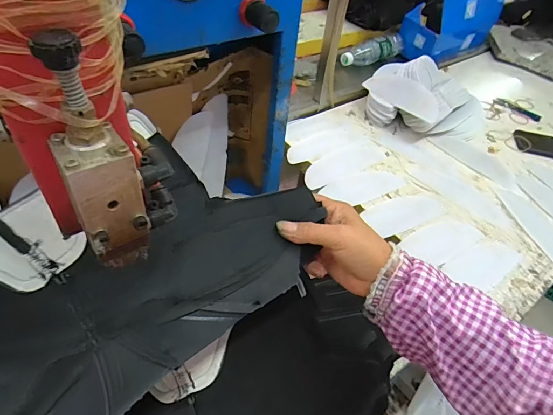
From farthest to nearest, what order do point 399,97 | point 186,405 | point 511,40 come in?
1. point 511,40
2. point 399,97
3. point 186,405

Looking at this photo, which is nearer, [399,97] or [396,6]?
[399,97]

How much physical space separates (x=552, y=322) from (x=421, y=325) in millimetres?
1368

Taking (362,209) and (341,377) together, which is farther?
(362,209)

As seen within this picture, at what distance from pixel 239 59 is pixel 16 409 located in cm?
51.0

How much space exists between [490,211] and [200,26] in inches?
22.80

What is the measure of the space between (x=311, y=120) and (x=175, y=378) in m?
0.608

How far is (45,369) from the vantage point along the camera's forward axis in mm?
270

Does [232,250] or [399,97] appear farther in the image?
[399,97]

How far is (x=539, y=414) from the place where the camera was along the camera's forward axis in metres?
0.300

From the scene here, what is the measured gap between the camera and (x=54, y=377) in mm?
268

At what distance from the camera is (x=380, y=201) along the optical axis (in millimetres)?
658

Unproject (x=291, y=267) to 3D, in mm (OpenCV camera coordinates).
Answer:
(15, 57, 350)

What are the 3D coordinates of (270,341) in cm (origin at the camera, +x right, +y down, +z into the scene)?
(-0.6, 14.8, 40.5)

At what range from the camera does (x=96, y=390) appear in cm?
26.9

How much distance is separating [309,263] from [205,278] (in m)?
0.110

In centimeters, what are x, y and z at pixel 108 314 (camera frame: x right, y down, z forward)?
(-13.5, 8.6, 29.3)

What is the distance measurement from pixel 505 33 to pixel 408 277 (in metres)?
1.306

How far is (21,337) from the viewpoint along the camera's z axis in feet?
0.916

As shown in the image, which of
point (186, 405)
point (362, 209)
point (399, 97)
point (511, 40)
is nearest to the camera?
point (186, 405)

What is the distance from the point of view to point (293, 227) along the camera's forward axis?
1.154 feet

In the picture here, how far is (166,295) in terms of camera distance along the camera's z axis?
317 mm

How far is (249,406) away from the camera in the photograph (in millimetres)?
372
